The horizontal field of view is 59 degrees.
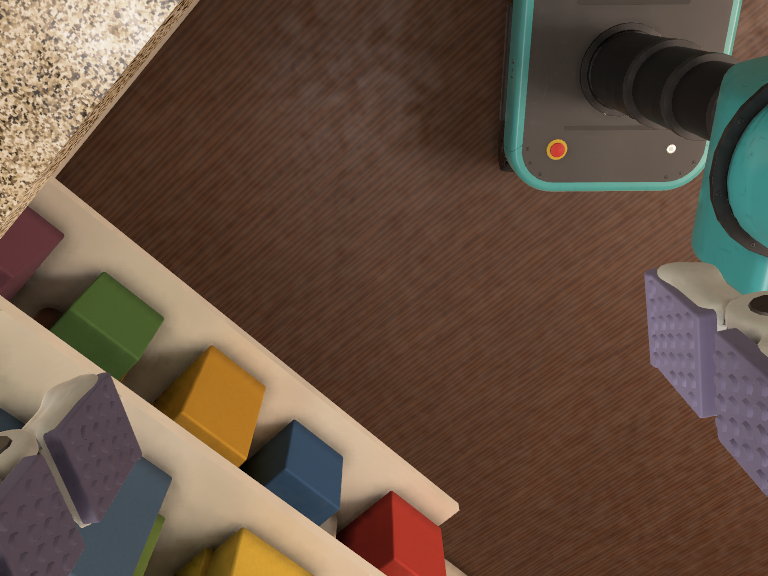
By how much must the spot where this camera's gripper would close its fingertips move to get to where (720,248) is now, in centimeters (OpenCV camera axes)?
(34.3, -5.7, 53.8)

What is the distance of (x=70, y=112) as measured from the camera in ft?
2.764

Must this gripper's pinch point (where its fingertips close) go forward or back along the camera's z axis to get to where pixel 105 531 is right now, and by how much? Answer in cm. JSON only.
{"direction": "forward", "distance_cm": 80.9}

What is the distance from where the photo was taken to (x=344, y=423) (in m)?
1.574

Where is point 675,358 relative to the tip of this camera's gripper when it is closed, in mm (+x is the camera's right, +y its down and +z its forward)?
(58, -3, -16)

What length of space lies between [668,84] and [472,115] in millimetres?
700

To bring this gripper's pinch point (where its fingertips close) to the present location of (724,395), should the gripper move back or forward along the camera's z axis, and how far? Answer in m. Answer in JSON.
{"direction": "back", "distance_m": 0.035}

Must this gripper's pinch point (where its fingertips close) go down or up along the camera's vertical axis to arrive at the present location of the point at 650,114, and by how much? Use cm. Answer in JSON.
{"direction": "up", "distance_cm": 32.8}

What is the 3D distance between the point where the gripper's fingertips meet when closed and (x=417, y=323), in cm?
185.9

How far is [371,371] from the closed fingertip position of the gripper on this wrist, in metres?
1.935

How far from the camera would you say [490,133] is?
1.776 meters

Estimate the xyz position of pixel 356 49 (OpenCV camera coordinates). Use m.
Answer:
(-0.069, -0.596, 1.686)

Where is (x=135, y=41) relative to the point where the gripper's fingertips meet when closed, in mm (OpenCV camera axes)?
(-297, -313, 661)

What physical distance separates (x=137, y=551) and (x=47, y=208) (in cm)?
73.3

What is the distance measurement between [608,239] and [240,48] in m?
1.115

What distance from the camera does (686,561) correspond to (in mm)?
2407

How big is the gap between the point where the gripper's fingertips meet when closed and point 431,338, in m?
1.886

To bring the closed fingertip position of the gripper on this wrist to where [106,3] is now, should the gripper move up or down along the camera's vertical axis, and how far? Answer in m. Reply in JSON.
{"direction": "up", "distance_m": 0.351}

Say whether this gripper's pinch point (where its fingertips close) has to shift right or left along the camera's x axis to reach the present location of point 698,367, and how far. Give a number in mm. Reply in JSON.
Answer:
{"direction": "right", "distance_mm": 58}

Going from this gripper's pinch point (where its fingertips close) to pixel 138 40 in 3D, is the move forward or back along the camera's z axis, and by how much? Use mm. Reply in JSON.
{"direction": "forward", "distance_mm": 660}
